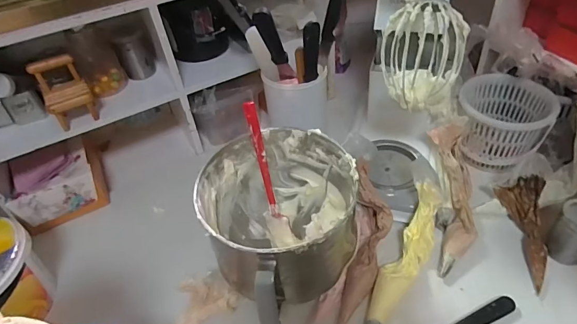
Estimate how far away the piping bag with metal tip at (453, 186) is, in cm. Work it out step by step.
Endpoints: (446, 119), (455, 262)
Physical size ≈ 26.3 cm
Apparent size = √((455 - 446)² + (262 - 119)²) = 143 px
Focal length ≈ 380 px
Depth = focal length · physical size / apparent size = 380 · 26.3 / 143 = 69.9 cm
